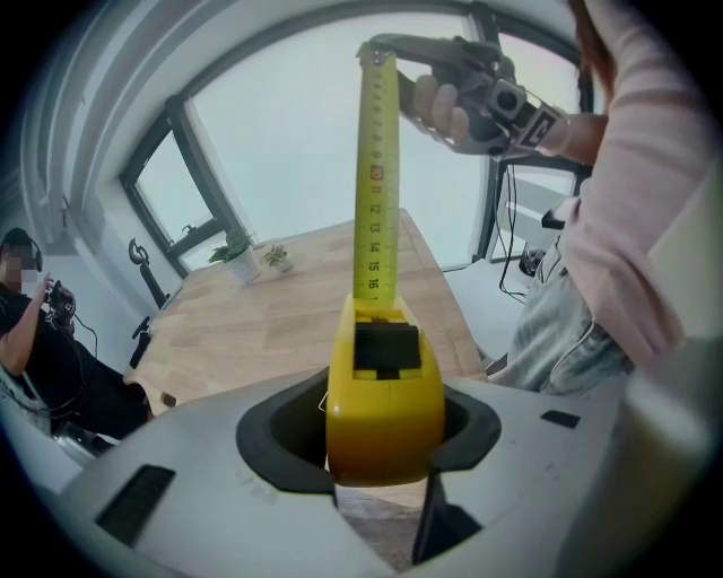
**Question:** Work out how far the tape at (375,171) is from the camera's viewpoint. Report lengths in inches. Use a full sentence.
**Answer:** The z-distance from the camera to the tape at (375,171) is 4.0in.

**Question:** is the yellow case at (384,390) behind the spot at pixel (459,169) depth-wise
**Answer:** no

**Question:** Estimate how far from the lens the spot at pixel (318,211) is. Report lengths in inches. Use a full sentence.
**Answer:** The estimated depth of the spot at pixel (318,211) from the camera is 39.2in.

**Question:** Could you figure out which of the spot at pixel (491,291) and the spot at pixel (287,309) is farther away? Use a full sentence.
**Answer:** Ranking the spot at pixel (491,291) and the spot at pixel (287,309) by depth, the farther comes out as the spot at pixel (491,291).

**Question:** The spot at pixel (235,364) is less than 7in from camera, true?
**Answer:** no

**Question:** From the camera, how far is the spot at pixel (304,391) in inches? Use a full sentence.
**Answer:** The spot at pixel (304,391) sits 2.8in from the camera.

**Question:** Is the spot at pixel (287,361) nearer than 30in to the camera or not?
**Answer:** yes

